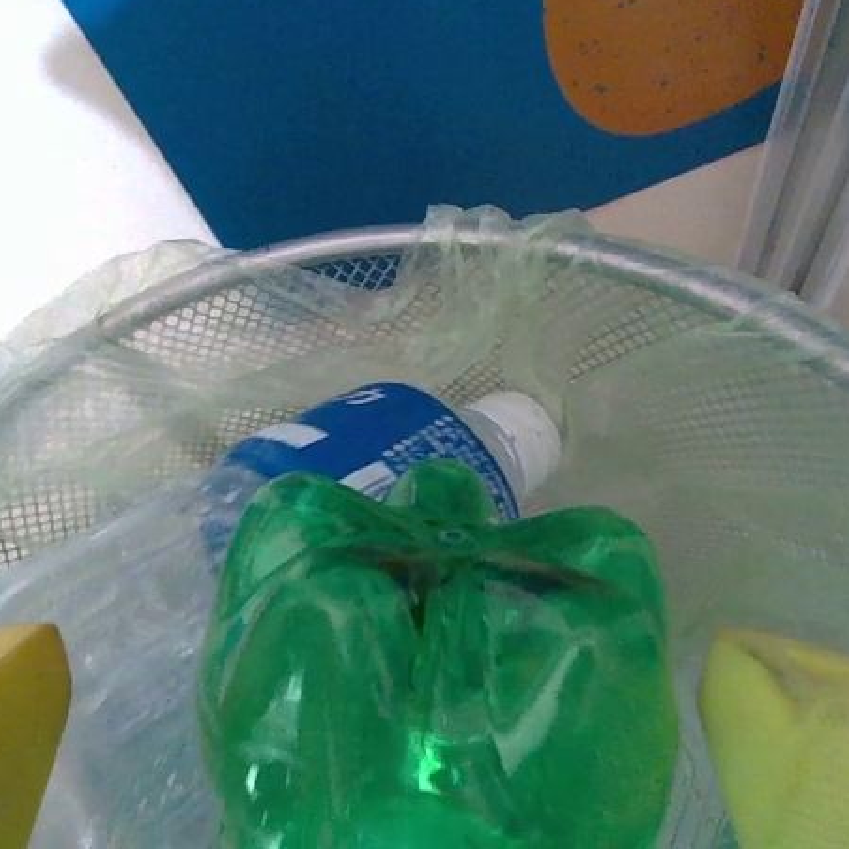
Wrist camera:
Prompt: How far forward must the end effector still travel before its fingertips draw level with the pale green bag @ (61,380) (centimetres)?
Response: I'd say 9.2 cm.

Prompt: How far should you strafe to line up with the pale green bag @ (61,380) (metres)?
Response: Just about 0.078 m to the left.

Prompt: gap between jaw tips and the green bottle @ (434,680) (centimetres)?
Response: Close to 0.9 cm.

